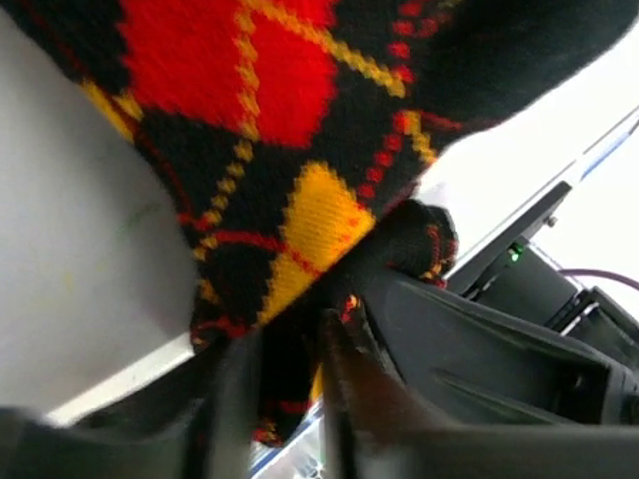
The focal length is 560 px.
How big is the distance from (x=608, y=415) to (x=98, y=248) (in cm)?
14.4

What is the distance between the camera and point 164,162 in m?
0.081

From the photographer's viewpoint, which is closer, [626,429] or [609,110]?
[626,429]

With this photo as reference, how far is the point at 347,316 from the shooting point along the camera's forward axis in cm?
14.0

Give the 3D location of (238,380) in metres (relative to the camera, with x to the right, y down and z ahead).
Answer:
(-0.017, 0.029, 0.113)

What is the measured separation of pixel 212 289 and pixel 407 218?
72mm

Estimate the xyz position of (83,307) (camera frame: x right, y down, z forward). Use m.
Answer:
(-0.043, 0.013, 0.101)

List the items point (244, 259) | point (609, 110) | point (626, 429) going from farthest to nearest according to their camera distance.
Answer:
point (609, 110) → point (244, 259) → point (626, 429)

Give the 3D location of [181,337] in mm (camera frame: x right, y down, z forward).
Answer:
(-35, 25, 142)

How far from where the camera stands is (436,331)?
0.533ft

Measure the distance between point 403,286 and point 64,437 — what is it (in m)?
0.130

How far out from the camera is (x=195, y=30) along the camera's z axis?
68 millimetres

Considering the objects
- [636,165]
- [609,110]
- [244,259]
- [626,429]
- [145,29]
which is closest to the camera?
[626,429]

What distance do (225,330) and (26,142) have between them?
6.3cm

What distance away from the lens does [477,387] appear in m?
0.160

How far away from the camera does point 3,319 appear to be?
87 mm

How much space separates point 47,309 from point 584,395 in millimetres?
148

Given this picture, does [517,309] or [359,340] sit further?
[517,309]

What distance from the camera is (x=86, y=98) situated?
2.74 inches

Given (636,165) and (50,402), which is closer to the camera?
(50,402)

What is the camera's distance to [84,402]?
0.420ft

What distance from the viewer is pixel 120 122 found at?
73mm

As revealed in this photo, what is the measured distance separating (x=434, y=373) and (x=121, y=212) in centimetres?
10.4
